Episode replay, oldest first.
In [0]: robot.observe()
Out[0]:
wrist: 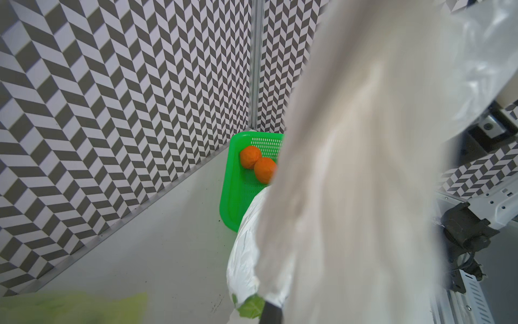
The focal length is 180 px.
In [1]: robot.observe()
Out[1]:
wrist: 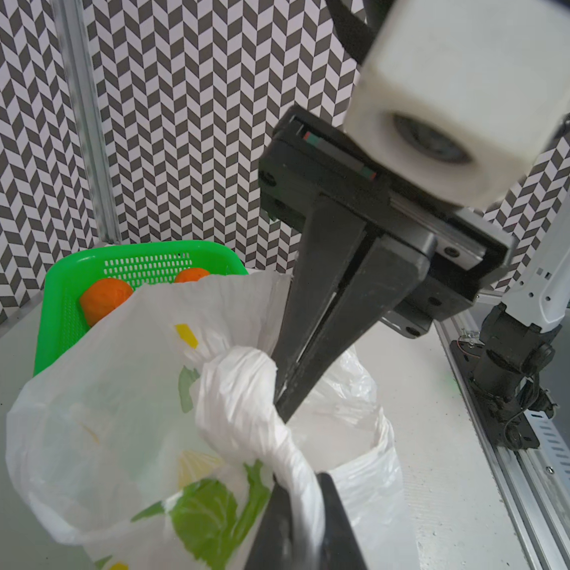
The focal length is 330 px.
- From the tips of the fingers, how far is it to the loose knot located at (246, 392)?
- Approx. 26 millimetres.
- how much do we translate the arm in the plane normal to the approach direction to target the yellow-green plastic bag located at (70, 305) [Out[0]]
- 344 millimetres to the left / 231 millimetres down.
